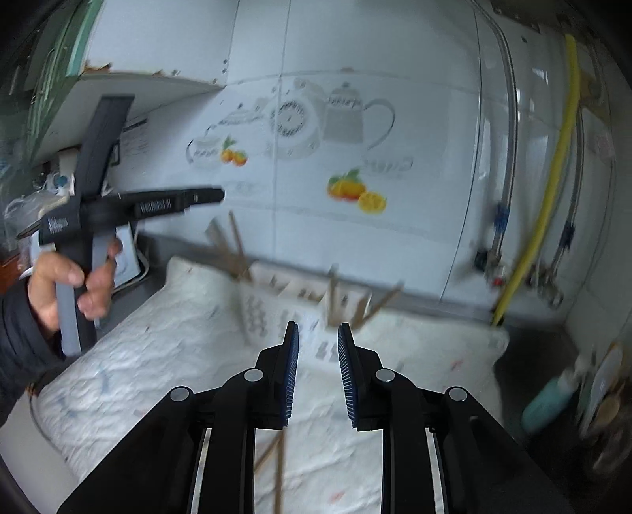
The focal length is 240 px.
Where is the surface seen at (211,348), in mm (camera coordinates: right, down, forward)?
(-191, 145, 399)

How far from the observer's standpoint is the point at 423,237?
0.36 metres

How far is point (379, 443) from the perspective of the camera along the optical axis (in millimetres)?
262

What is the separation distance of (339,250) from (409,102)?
0.28 metres

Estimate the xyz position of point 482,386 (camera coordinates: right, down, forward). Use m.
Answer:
(0.309, 0.217, 0.331)

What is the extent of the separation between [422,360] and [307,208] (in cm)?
34.5

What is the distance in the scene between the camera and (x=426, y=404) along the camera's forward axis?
64mm

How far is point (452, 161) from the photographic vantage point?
298 mm

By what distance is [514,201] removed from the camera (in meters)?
0.28

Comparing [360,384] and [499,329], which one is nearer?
[360,384]

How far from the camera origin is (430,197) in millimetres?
334

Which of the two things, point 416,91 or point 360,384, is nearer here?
point 360,384

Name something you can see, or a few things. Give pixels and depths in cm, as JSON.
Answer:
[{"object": "padded cloth", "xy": [157, 356], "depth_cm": 35.6}]

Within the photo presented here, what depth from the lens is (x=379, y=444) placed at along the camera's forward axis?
0.26 m

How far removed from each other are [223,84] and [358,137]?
0.948ft

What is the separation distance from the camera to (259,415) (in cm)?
6.4

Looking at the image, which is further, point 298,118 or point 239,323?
point 239,323

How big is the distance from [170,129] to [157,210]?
1.542ft
